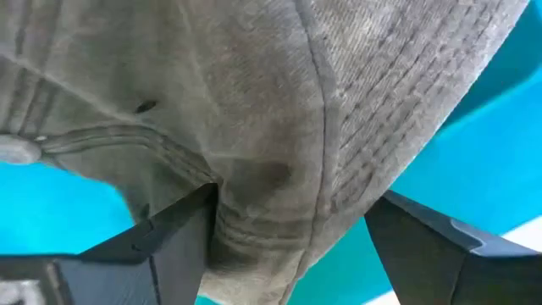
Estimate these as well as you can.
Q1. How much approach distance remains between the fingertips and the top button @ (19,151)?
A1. 9 millimeters

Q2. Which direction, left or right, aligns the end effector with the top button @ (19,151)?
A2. Left

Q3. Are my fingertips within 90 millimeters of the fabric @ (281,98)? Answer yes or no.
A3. Yes

